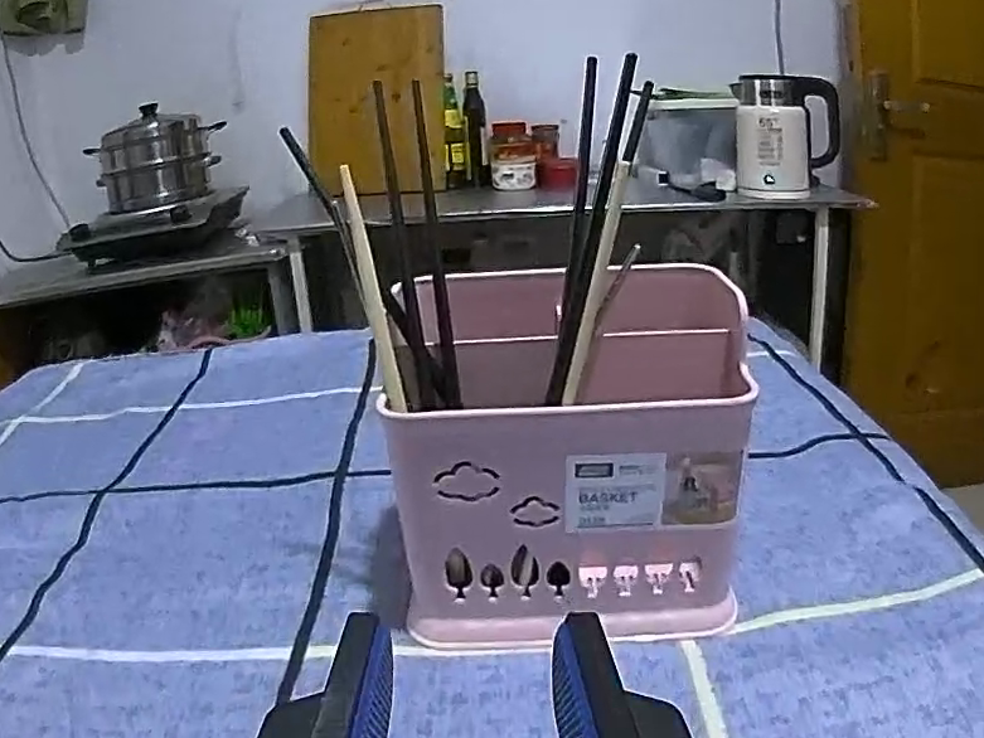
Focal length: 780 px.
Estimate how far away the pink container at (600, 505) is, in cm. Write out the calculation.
True size ≈ 13.6 cm
Edges: (391, 465), (746, 446)
Size in pixels = √((746 − 391)² + (465 − 446)²) = 356 px
Distance = focal length × true size ÷ size in pixels = 780 × 13.6 ÷ 356 = 29.8 cm
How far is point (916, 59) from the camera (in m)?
1.248
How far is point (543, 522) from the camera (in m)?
0.302
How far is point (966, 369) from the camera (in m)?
1.542
